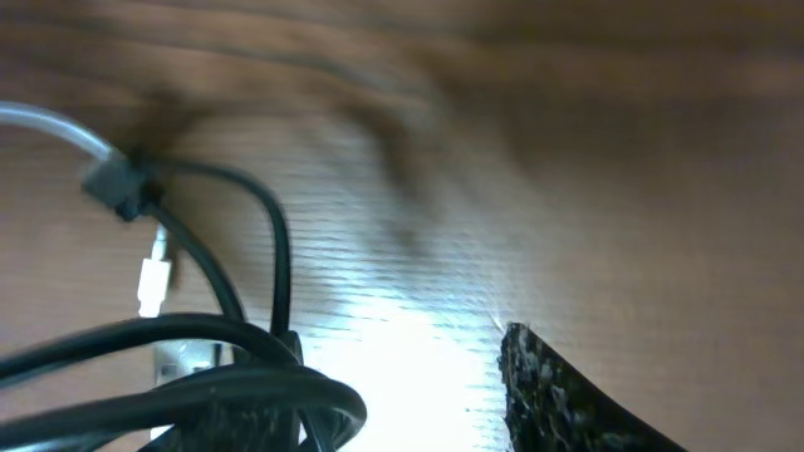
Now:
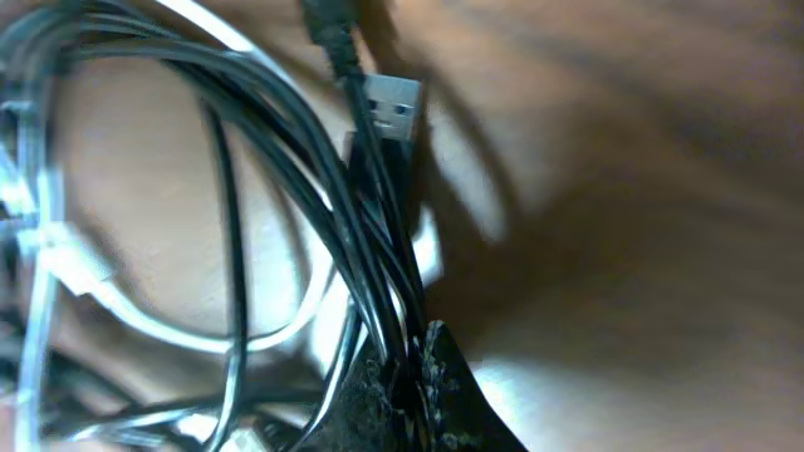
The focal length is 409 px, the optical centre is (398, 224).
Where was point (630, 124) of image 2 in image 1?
[338, 92]
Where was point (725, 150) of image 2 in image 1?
[382, 90]
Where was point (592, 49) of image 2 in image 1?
[307, 61]
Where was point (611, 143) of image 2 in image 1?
[334, 104]
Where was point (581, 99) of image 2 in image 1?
[312, 86]
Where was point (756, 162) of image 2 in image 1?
[397, 91]
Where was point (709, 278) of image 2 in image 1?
[405, 155]
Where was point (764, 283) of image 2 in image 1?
[427, 148]
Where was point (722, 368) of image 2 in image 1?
[432, 200]
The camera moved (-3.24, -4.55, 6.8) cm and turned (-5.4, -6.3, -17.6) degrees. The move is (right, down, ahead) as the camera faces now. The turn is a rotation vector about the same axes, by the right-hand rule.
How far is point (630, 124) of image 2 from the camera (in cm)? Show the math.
Same point in image 1: (338, 92)
Lens distortion: small
Without the rotation = (338, 92) rotated by (5.4, 6.3, 17.6) degrees = (431, 44)
Shift in x = 431 - 630 = -199 px
Pixels from centre = 431 - 398 = 33 px
Depth = (focal length × move right - pixels from centre × move ahead) / shift = (409 × (-3.24) - 33 × 6.8) / (-199) = (-1325.16 - 224.4) / (-199) = -1549.56 / (-199) = 7.8 cm
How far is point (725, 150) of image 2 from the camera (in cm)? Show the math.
Same point in image 1: (382, 90)
Lens distortion: small
Without the rotation = (382, 90) rotated by (5.4, 6.3, 17.6) degrees = (476, 54)
Shift in x = 476 - 725 = -249 px
Pixels from centre = 476 - 398 = 78 px
Depth = (focal length × move right - pixels from centre × move ahead) / shift = (409 × (-3.24) - 78 × 6.8) / (-249) = (-1325.16 - 530.4) / (-249) = -1855.56 / (-249) = 7.5 cm
